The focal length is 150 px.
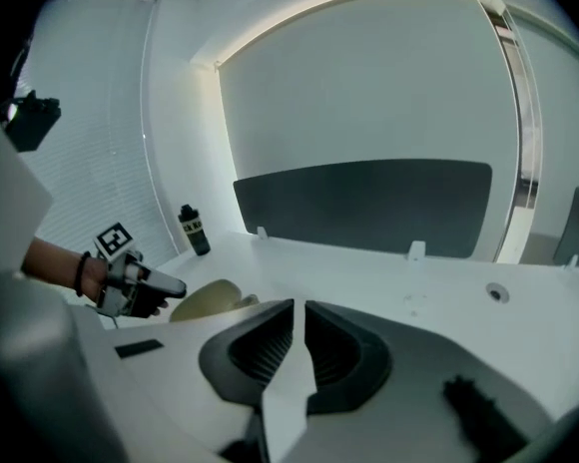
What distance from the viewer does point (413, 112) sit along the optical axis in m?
0.298

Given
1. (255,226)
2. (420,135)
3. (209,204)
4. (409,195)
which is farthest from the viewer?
(209,204)

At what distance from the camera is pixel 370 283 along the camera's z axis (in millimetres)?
304

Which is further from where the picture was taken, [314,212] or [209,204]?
[209,204]

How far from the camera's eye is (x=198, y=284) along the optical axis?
1.379ft

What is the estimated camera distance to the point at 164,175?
1.841ft

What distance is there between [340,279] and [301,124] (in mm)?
565

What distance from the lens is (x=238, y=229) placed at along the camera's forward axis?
903mm

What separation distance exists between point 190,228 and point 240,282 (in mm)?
323

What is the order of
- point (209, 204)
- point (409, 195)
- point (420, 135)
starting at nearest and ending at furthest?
point (409, 195), point (420, 135), point (209, 204)

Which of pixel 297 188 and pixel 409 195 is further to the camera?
pixel 297 188

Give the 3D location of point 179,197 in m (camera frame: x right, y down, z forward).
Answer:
(-0.531, -0.160, 0.632)

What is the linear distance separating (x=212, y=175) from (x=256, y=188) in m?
0.389

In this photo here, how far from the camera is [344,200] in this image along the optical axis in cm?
37.0

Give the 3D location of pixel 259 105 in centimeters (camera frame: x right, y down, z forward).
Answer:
(-14.8, -56.8, 55.5)

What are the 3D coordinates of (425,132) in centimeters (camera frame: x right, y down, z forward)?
(41.9, -30.9, 30.6)

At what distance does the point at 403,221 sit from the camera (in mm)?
307

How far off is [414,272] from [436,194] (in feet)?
0.628

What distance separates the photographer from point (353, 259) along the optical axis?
1.280 ft

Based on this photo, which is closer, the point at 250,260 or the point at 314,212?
the point at 314,212

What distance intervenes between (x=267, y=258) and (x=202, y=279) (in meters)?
0.222

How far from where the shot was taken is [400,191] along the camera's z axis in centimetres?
28.3

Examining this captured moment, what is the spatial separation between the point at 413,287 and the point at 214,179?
92.5 cm
